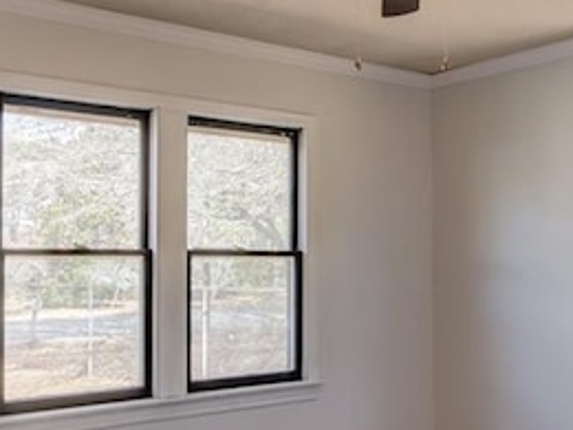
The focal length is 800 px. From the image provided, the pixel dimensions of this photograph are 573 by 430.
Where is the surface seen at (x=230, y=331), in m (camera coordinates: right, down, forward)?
(-0.29, 0.62, 4.25)

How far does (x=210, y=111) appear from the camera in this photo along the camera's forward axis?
4139mm

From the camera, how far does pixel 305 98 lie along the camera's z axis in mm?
4509

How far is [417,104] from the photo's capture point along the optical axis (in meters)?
5.00

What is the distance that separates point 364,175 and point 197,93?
117 centimetres

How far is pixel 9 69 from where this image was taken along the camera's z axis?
3.59 meters

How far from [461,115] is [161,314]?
2.18 meters

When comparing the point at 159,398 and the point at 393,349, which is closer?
the point at 159,398

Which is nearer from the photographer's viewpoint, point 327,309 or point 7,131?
point 7,131

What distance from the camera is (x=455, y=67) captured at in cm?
479

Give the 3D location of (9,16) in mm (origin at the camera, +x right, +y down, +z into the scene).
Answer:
(-1196, -861, 3613)

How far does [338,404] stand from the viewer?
4.56m

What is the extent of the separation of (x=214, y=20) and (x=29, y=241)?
1358 mm

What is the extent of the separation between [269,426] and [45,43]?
7.30 ft

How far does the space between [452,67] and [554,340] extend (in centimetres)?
173

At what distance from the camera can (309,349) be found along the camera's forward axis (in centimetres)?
444

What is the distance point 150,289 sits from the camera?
3.95 meters

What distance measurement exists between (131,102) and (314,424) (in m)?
2.01

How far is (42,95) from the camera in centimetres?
367

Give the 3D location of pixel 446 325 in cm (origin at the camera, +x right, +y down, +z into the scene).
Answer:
(100, 69, 492)
